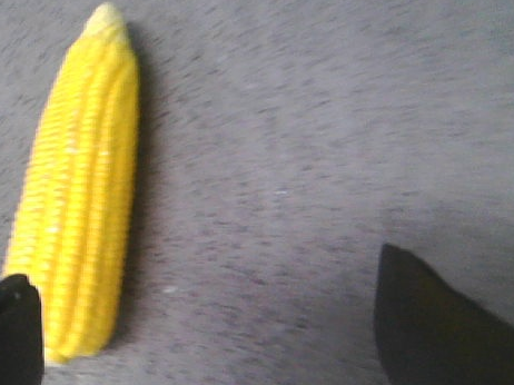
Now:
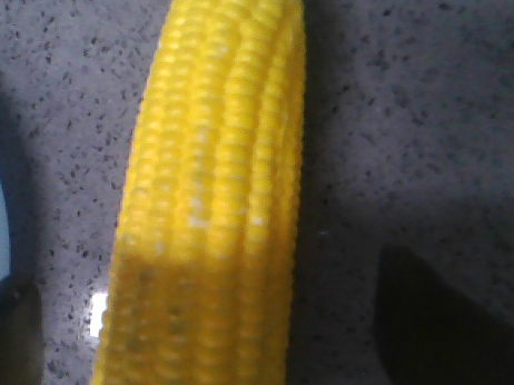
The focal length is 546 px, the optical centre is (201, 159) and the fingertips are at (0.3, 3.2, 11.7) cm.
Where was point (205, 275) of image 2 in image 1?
[74, 175]
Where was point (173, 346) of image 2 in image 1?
[55, 206]
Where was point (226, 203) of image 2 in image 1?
[87, 142]
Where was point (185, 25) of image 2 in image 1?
[68, 66]
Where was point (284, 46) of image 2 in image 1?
[122, 76]
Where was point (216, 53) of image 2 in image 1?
[84, 77]
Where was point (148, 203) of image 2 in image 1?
[45, 146]
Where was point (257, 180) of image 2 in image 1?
[104, 134]
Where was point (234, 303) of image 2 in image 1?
[89, 188]
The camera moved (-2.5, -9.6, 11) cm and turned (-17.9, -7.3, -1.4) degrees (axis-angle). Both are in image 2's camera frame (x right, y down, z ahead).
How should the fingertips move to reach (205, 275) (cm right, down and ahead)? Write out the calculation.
Match in image 1: (74, 175)
Lens distortion: small
With the camera's turn undone = (74, 175) rotated by (17.9, 7.3, 1.4) degrees = (144, -1)
Parallax in y = -1 - 275 = -276 px
Pixels from centre = -1 - 159 = -160 px
Depth = (focal length * move down - pixels from centre * move ahead) / parallax = (546 * (-9.6) - (-160) * 11) / (-276) = (-5241.6 - (-1760)) / (-276) = -3481.6 / (-276) = 12.6 cm
Right of the camera = (x - centre x) * depth / focal length = (205 - 201) * 12.6 / 546 = 0.1 cm
Down from the camera = (y - centre y) * depth / focal length = (275 - 159) * 12.6 / 546 = 2.7 cm
Offset = (right, down, depth) - fingertips = (0.1, 2.7, 12.6) - (0.3, 3.2, 11.7) = (-0.2, -0.5, 0.9) cm
Between the fingers? maybe
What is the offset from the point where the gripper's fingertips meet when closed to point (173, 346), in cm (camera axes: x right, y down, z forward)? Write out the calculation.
Match in image 1: (55, 206)
Lens distortion: small
With the camera's turn undone = (55, 206) rotated by (17.9, 7.3, 1.4) degrees = (127, 31)
Parallax in y = 31 - 346 = -315 px
Pixels from centre = 31 - 159 = -128 px
Depth = (focal length * move down - pixels from centre * move ahead) / parallax = (546 * (-9.6) - (-128) * 11) / (-315) = (-5241.6 - (-1408)) / (-315) = -3833.6 / (-315) = 12.2 cm
Right of the camera = (x - centre x) * depth / focal length = (173 - 201) * 12.2 / 546 = -0.6 cm
Down from the camera = (y - centre y) * depth / focal length = (346 - 159) * 12.2 / 546 = 4.2 cm
Offset = (right, down, depth) - fingertips = (-0.6, 4.2, 12.2) - (0.3, 3.2, 11.7) = (-0.9, 1.0, 0.5) cm
Between the fingers? maybe
